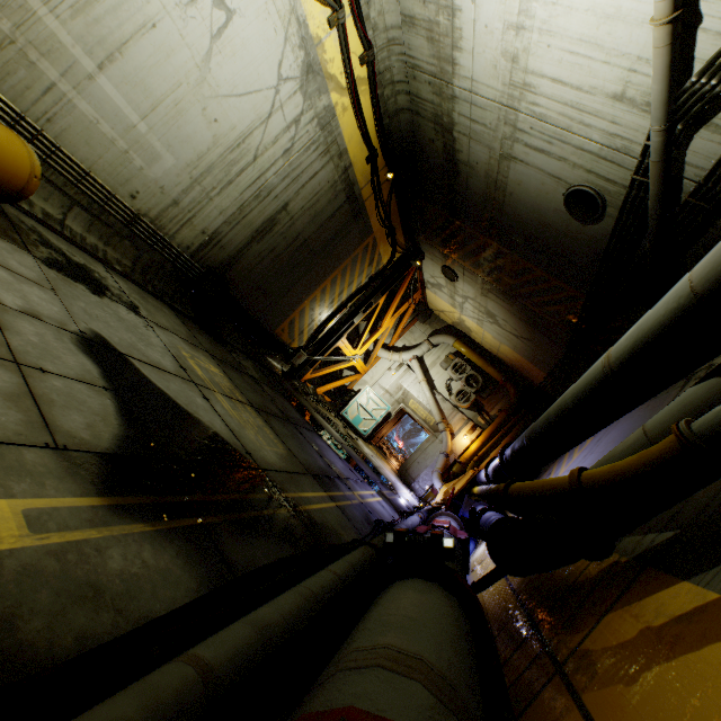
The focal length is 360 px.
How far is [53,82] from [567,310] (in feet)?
37.6

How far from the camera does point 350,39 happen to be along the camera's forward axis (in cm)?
700

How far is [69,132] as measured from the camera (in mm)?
5055

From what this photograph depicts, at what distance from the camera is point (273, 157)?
7.42 m

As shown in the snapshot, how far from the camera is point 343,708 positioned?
1.05 meters

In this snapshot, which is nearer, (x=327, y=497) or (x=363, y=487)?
(x=327, y=497)

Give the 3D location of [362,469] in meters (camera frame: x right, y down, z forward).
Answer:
(0.05, 2.92, 9.68)

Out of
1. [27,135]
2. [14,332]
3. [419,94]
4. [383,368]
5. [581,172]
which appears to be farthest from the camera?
[383,368]

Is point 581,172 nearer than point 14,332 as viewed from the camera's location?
No

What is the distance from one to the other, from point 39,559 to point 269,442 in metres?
3.69

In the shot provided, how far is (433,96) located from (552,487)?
8530 millimetres

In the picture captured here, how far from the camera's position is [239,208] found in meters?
7.63

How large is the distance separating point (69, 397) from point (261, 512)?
1.74 metres

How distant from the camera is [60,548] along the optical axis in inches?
60.2

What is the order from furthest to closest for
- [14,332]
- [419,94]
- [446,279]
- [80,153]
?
[446,279] → [419,94] → [80,153] → [14,332]

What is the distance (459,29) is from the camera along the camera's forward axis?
6320mm

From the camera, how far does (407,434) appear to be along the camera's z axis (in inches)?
1629

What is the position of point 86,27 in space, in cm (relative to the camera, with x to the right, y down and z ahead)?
(-347, -421, 455)

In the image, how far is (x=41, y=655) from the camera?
119 centimetres

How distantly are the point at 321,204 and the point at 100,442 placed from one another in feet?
27.0

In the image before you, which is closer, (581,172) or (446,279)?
(581,172)

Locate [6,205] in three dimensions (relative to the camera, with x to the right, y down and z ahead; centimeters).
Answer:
(-438, -192, 446)

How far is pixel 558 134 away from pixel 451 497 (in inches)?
340
